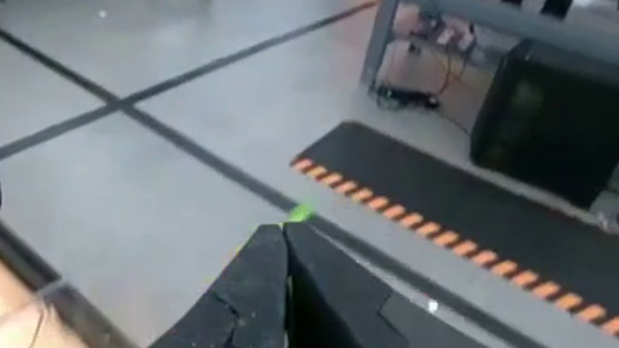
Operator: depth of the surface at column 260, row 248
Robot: 9.2 centimetres.
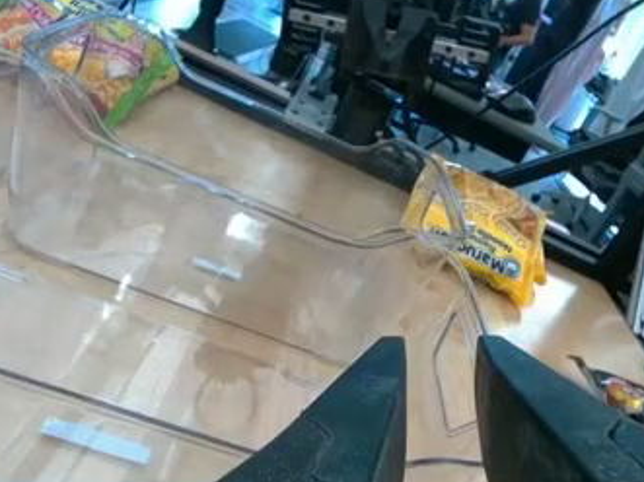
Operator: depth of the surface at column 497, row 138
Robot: 109.9 centimetres.
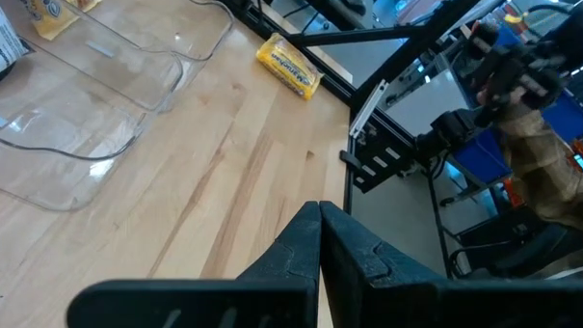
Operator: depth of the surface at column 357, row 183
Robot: 90.1 centimetres.
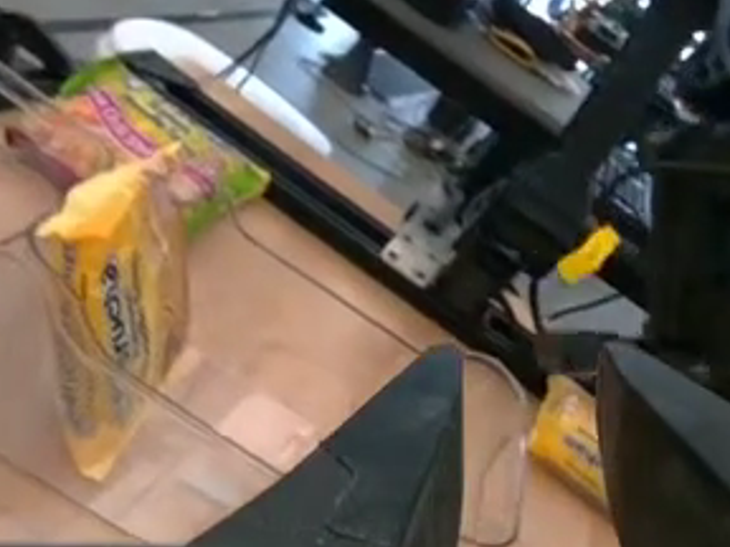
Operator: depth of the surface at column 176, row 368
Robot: 51.0 centimetres.
